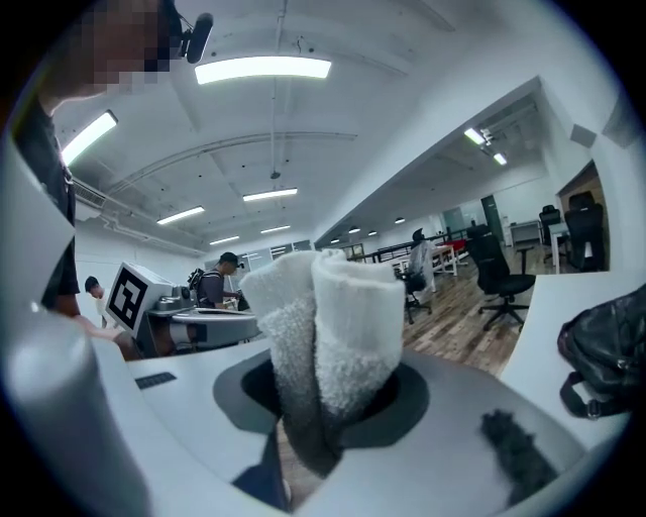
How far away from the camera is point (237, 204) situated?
181.06 inches

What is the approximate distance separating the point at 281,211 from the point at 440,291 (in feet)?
18.67

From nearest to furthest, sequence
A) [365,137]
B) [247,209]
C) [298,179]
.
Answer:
[365,137], [298,179], [247,209]

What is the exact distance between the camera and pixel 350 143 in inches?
113.57

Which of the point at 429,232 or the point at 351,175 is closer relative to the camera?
the point at 351,175

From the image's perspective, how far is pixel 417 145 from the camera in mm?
1572

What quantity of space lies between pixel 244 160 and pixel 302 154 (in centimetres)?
132.4

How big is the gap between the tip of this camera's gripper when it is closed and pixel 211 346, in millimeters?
118

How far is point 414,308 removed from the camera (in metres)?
2.23

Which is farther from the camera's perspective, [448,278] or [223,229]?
[223,229]

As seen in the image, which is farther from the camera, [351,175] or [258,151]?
[351,175]

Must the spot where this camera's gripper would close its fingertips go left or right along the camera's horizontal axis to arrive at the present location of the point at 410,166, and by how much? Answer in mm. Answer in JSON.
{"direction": "right", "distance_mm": 1259}

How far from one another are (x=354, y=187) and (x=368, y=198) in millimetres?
524

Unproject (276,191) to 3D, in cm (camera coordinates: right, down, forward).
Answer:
(-108.9, -152.2, 313.5)

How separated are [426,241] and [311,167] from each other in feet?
11.21

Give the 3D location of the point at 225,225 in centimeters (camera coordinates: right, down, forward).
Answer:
(-388.8, -133.2, 527.0)

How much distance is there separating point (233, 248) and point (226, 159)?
354.6 centimetres

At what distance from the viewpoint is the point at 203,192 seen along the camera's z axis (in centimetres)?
328.0

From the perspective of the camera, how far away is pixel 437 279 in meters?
3.31

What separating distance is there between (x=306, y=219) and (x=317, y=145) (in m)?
3.28

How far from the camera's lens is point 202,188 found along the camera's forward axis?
3.10 m

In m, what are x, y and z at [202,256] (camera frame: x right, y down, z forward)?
(-4.822, -0.107, 5.045)

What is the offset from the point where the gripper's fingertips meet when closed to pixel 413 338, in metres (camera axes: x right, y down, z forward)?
(1.014, 0.850, 1.375)

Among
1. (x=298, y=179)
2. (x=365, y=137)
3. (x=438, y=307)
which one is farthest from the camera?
(x=298, y=179)

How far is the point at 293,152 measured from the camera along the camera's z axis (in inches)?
118.94

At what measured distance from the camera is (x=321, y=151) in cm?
317.6

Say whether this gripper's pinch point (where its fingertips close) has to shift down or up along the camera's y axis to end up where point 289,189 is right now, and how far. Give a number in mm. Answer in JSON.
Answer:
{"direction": "up", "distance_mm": 1657}
